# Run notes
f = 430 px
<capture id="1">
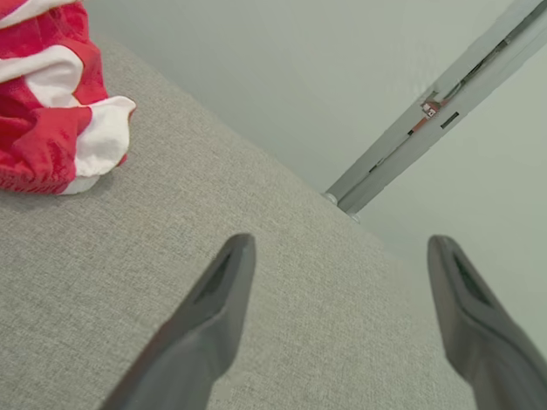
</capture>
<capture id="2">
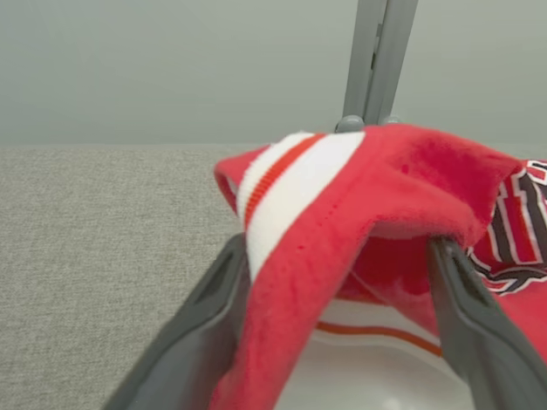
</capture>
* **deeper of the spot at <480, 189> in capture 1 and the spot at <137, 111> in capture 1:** spot at <480, 189> in capture 1
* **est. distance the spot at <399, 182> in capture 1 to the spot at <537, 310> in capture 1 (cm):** 46.0
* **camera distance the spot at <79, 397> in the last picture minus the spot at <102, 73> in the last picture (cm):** -38.2
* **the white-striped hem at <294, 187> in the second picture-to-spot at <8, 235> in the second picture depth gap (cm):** 13.7
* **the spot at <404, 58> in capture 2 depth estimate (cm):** 57.7
